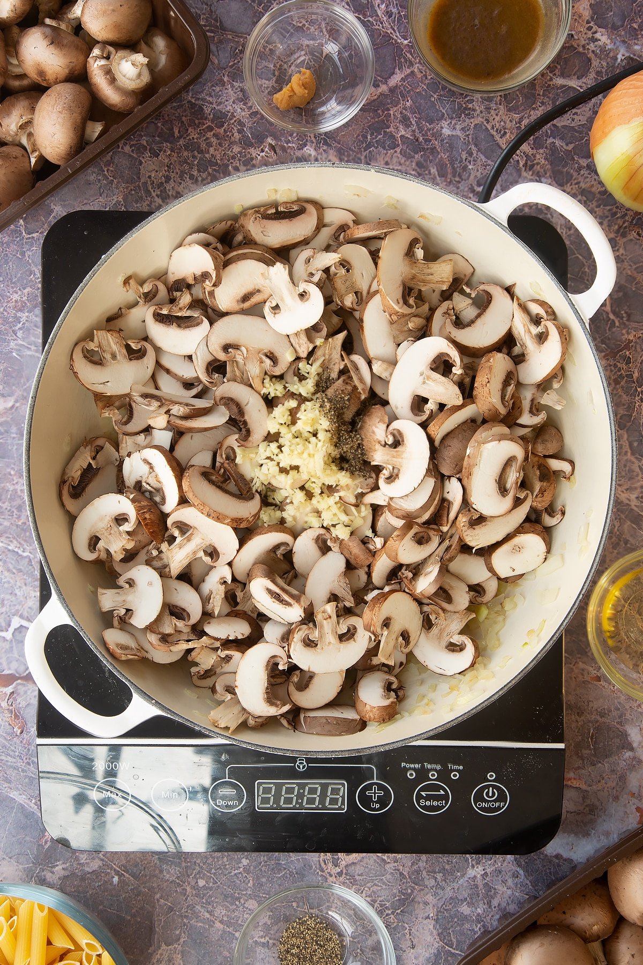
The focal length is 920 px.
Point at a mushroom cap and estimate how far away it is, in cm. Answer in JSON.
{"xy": [282, 223], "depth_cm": 47.3}
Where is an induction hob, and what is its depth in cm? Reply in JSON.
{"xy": [283, 791], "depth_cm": 52.4}
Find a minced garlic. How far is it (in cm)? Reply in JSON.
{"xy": [303, 466], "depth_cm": 44.8}
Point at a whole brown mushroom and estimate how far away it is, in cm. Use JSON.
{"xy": [585, 913], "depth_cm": 52.7}
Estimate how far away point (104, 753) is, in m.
0.523
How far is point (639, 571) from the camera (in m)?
0.537
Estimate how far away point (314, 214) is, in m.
0.477
